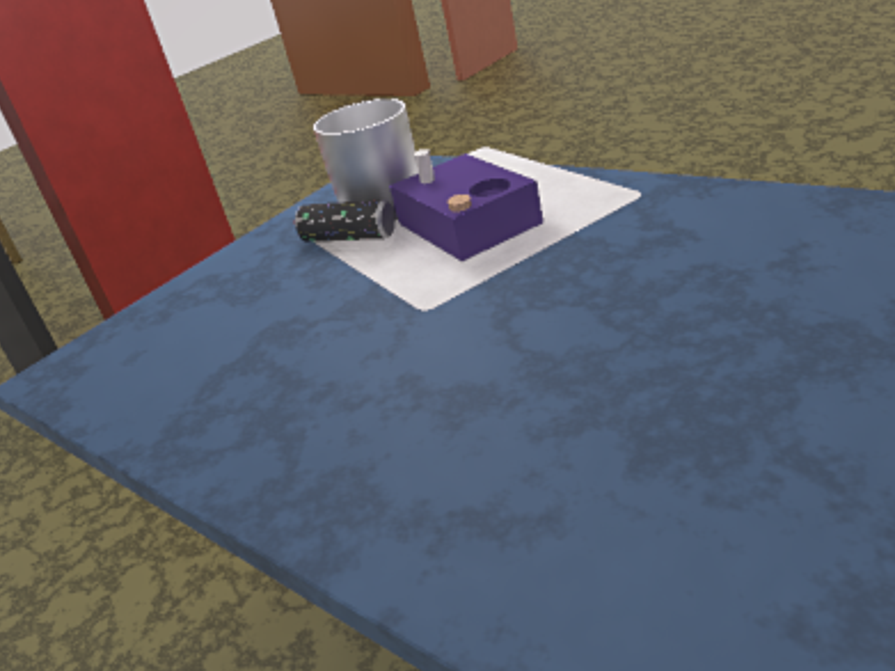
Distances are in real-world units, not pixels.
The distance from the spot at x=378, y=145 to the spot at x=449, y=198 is 0.14 m.
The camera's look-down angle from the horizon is 33 deg.
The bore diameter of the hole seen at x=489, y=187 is 0.05 m.
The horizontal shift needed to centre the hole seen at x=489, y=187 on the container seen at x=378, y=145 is 0.22 m.
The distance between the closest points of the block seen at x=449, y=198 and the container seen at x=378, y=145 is 0.01 m.
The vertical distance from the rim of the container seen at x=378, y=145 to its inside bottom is 0.14 m.
